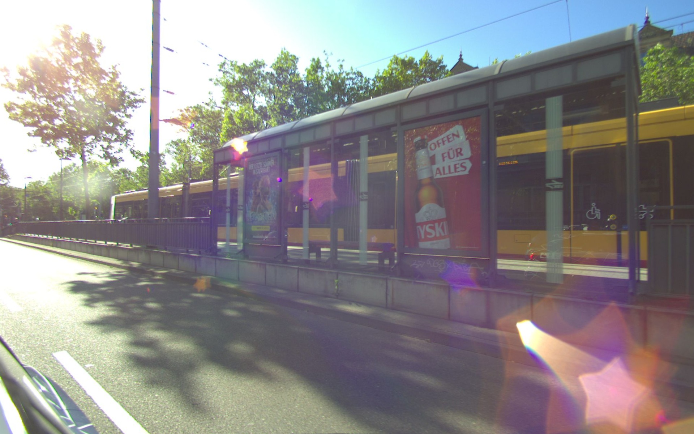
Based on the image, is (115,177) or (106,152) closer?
(106,152)

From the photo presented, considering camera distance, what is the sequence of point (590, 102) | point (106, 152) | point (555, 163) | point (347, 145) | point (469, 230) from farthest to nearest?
point (106, 152) > point (347, 145) > point (590, 102) > point (469, 230) > point (555, 163)

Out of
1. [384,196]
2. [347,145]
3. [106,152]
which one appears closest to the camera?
[347,145]

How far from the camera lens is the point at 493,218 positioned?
14.7 feet

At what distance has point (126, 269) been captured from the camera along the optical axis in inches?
403

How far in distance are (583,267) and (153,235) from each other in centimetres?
1140

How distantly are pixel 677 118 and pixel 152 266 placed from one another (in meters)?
12.1

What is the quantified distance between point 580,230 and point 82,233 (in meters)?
19.5

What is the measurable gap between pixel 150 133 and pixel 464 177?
11255 millimetres

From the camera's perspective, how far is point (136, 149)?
1948cm

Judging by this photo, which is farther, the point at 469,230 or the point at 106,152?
the point at 106,152

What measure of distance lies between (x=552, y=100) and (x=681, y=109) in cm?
391

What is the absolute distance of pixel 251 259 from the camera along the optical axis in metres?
7.63

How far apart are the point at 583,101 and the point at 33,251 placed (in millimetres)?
22783

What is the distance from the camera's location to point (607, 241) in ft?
22.1

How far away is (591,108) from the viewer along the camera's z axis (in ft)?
17.5

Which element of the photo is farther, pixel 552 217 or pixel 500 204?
pixel 500 204

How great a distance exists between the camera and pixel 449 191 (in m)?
4.88

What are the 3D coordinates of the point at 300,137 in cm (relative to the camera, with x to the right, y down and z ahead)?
(-80, -148, 704)

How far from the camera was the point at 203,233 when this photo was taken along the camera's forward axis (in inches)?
364

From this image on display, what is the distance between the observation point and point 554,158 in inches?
161

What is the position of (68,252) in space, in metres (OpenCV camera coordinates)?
(-12.17, 1.57, 16.06)

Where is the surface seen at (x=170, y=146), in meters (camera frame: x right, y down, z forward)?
(-28.65, -11.26, 60.35)
